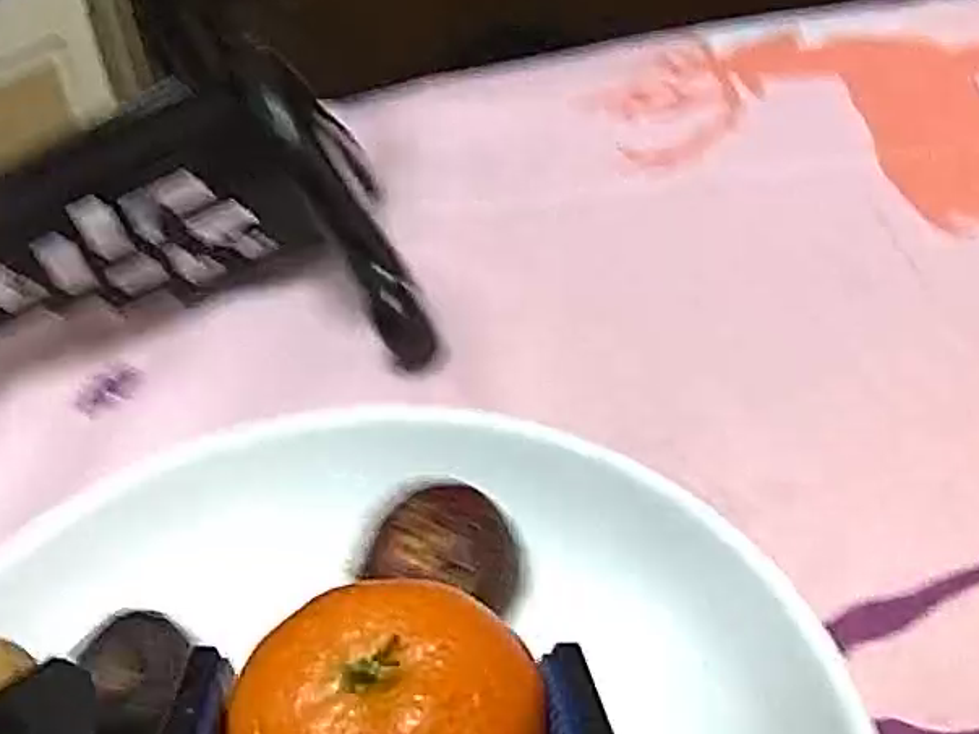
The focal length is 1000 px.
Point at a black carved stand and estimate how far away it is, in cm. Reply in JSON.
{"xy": [222, 180], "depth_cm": 35.8}
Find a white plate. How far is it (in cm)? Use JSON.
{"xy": [709, 655], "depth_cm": 19.4}
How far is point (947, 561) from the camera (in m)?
0.205
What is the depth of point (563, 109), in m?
0.406
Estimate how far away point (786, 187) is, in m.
0.321
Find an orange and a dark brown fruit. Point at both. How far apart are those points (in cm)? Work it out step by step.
Orange: at (384, 721), depth ≈ 10.2 cm
Dark brown fruit: at (448, 530), depth ≈ 23.0 cm
Offset in the image plane ≈ 1.5 cm
Depth offset = 23.0 - 10.2 = 12.8 cm
Total distance = √(offset in the image plane² + depth offset²) = √(1.5² + 12.8²) = 12.9 cm
